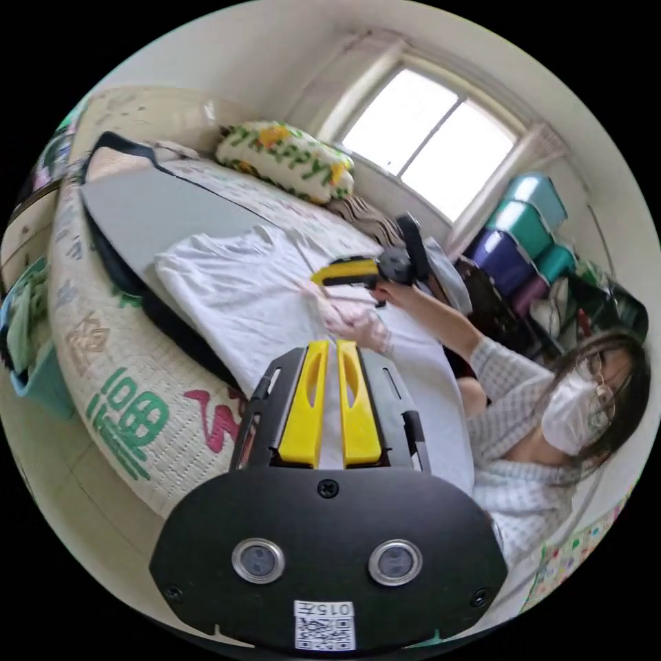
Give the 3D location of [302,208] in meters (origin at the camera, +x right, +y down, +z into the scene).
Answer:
(-0.177, -0.781, 1.016)

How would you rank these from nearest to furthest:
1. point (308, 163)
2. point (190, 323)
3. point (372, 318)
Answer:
point (190, 323), point (372, 318), point (308, 163)

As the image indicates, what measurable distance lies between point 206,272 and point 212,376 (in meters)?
0.201

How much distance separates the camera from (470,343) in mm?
401

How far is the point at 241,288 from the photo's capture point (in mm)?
315

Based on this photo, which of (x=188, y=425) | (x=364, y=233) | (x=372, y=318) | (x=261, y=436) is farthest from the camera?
(x=364, y=233)

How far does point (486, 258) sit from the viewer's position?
1.103 meters

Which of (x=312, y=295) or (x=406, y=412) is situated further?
(x=312, y=295)

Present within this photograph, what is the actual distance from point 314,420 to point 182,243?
0.445 m

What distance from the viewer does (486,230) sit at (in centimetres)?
119.7

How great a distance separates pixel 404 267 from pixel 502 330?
1501 millimetres

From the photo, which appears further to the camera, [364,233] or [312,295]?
[364,233]

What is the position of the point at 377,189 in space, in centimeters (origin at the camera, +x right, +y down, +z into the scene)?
(45.9, -147.9, 157.0)

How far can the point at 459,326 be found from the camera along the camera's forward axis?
15.56 inches

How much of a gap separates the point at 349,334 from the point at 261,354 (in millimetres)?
192

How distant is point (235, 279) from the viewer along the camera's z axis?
0.322m

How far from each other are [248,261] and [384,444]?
1.395ft

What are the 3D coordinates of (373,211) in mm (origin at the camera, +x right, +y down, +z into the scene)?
(370, -1107, 1479)

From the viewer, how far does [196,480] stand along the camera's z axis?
0.132m

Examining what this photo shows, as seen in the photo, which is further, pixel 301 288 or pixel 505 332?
pixel 505 332

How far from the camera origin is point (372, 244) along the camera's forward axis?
1.289 m

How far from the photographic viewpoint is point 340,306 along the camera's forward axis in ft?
1.476

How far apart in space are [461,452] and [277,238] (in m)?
0.755
